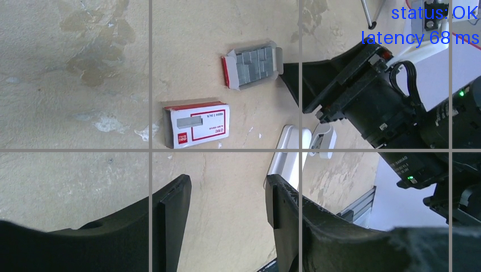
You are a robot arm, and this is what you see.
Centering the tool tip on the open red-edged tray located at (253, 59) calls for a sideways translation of 1.9cm right.
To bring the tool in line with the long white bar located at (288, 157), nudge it right.
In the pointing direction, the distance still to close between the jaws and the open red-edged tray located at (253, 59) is 17.9cm.
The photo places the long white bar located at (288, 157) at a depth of 34.9cm.
